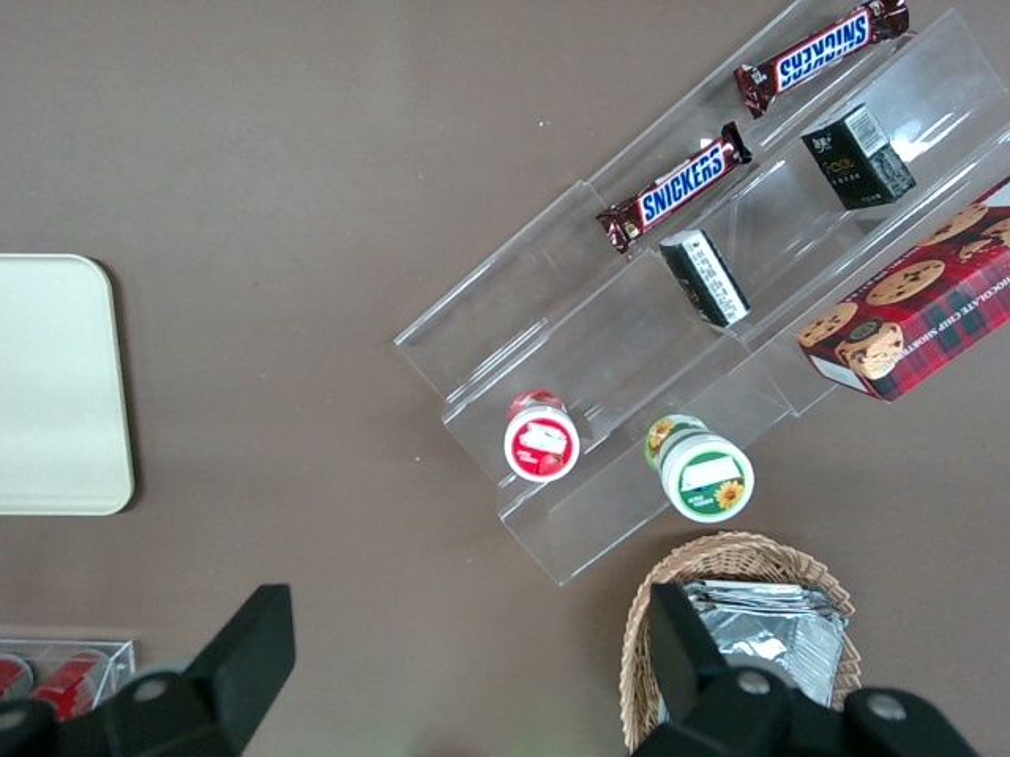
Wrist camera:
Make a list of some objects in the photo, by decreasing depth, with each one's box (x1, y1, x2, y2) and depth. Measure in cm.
- wicker basket: [620, 531, 860, 751], 62.3 cm
- clear plastic bin: [398, 11, 1010, 584], 60.3 cm
- silver foil package: [683, 580, 847, 707], 58.1 cm
- chocolate candy bar: [597, 123, 751, 252], 51.5 cm
- chocolate candy bar: [660, 230, 750, 328], 42.7 cm
- white jar red label: [503, 391, 579, 483], 40.0 cm
- white jar green label: [677, 451, 748, 519], 37.2 cm

